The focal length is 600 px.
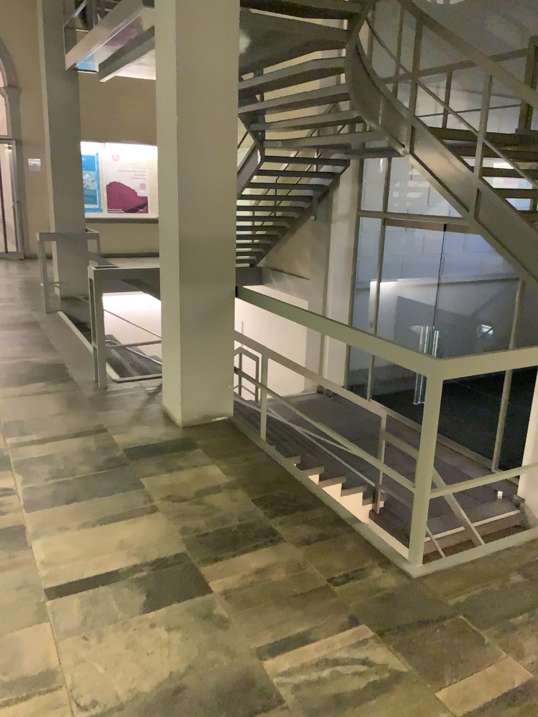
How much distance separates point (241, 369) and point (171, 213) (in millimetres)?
1081

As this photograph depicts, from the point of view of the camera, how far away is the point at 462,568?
245 centimetres

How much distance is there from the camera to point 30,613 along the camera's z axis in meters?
2.12

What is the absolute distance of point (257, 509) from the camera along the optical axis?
287 cm

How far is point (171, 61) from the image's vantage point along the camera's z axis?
324 centimetres

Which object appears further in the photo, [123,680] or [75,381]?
[75,381]

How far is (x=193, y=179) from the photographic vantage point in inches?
136

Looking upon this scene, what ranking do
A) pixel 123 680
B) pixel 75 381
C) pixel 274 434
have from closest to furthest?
pixel 123 680 < pixel 274 434 < pixel 75 381

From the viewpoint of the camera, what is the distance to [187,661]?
1.94 meters

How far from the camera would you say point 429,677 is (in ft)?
6.24

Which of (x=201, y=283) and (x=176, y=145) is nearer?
(x=176, y=145)

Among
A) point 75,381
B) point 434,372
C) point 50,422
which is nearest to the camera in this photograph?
point 434,372

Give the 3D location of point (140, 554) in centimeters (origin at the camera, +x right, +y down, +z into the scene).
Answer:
(-53, 85, 247)

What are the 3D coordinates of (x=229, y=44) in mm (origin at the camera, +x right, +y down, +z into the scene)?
(-215, -1729, 3369)

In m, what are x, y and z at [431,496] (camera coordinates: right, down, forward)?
(0.68, 0.60, 2.47)

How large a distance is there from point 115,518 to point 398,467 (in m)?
1.30

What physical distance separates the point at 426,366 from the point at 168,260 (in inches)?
70.9

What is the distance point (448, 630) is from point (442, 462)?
0.77m

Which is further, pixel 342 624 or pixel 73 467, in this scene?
pixel 73 467

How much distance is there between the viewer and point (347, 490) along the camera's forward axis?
2.81 metres

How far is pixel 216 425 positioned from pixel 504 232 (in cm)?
264

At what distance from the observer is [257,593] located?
226 centimetres

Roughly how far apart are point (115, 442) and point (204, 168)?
1.70 metres
